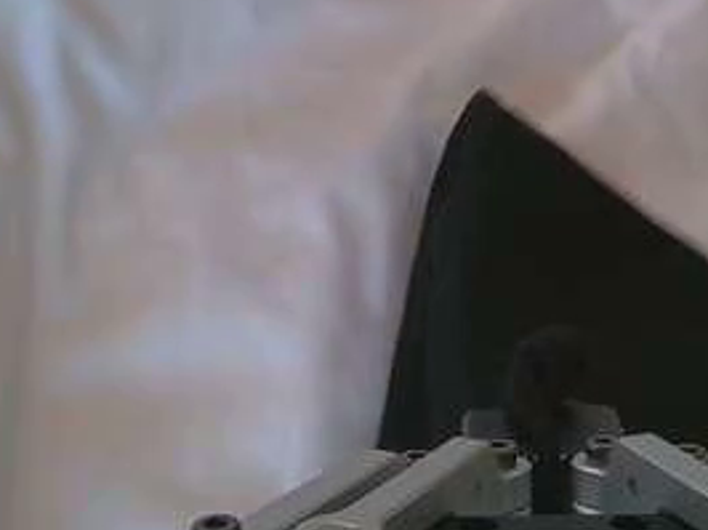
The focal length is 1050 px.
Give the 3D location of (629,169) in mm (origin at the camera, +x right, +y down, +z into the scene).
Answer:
(112, -39, 417)

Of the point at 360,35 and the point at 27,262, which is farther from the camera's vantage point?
the point at 360,35

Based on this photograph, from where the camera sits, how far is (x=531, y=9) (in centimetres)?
44.1

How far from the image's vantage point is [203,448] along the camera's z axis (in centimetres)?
28.3

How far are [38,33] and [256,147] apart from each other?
77 mm

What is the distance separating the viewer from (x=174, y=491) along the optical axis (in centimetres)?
27.5

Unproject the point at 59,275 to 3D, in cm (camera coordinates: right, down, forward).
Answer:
(-8.1, 0.2, 30.4)

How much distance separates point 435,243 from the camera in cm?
34.9

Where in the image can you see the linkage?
(656, 488)

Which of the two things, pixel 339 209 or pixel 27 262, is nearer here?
pixel 27 262

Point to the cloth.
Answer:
[682, 382]

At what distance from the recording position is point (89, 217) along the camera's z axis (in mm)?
315

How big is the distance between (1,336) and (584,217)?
0.686ft

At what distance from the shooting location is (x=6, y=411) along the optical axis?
0.273 m

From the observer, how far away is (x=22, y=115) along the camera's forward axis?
303 mm

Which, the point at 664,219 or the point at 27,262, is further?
the point at 664,219

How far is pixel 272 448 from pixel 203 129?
114 millimetres

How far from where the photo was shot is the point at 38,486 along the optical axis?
267 mm

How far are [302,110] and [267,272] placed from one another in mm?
73
